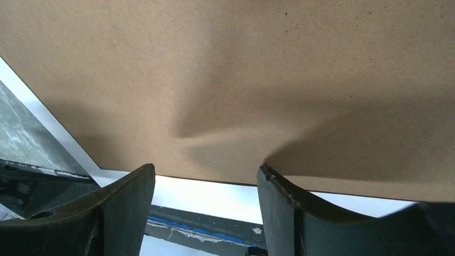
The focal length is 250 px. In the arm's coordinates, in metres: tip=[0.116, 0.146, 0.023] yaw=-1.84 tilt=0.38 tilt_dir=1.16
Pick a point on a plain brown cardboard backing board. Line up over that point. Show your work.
Plain brown cardboard backing board: at (201, 87)
Spot straight below the gripper: (214, 151)
Gap right in the picture ≈ -0.007 m
Gap up in the picture ≈ 0.048 m
Picture right, in the arm's axes = (cos(yaw), sin(yaw)) = (cos(-1.84), sin(-1.84)) = (-0.266, -0.964)
Picture up, in the arm's axes = (-sin(yaw), cos(yaw)) = (0.964, -0.266)
Move = gap right · picture right + gap up · picture up = -0.007 · (-0.266, -0.964) + 0.048 · (0.964, -0.266) = (0.048, -0.006) m
Goal = tip + move = (0.116, 0.146) + (0.048, -0.006) = (0.164, 0.140) m
Length of the move = √(0.048² + (-0.006)²) = 0.048 m
Lined up before the move (within 0.02 m)? 0.048 ≥ 0.02, so no
